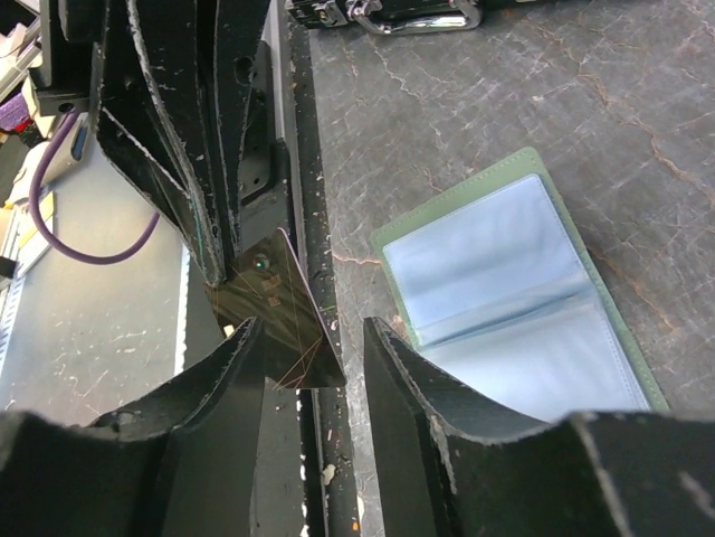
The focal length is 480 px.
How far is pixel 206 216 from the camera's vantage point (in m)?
0.17

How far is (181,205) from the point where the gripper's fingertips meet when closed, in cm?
7.9

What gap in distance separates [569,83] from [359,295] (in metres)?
0.18

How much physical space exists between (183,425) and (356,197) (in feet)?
0.99

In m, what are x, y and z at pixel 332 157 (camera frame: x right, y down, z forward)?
(-0.021, -0.090, 0.389)

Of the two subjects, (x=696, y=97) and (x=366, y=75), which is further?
(x=366, y=75)

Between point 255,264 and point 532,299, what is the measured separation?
0.472 ft

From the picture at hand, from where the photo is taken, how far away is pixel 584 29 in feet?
1.01

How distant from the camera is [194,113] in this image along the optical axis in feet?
0.51

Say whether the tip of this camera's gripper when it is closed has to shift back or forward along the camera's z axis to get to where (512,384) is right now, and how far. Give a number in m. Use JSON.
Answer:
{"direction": "forward", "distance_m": 0.091}

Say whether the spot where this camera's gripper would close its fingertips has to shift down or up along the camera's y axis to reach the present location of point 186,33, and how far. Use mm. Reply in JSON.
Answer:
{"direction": "up", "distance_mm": 90}

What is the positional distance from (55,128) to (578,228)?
763 mm

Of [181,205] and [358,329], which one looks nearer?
[181,205]

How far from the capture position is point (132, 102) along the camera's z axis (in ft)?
0.57

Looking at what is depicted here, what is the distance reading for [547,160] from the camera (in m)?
0.29

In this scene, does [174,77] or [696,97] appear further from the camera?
[696,97]

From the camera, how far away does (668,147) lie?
0.26m

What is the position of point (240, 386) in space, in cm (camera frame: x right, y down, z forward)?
(-2.4, 2.4, 9.7)

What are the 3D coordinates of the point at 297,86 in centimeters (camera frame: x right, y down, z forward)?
(-5.7, -17.3, 45.7)

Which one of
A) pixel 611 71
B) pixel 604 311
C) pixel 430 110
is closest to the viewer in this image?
pixel 604 311

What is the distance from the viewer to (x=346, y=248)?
34.4 cm

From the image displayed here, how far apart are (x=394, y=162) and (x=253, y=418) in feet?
0.88

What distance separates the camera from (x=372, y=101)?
1.273 feet

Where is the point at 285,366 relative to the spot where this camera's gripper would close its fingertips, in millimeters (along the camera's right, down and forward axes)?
(-14, 19, 30)

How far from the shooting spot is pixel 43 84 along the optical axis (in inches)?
6.86

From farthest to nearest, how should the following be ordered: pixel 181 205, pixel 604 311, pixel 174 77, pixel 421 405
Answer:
1. pixel 604 311
2. pixel 181 205
3. pixel 174 77
4. pixel 421 405

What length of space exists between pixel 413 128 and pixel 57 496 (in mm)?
345
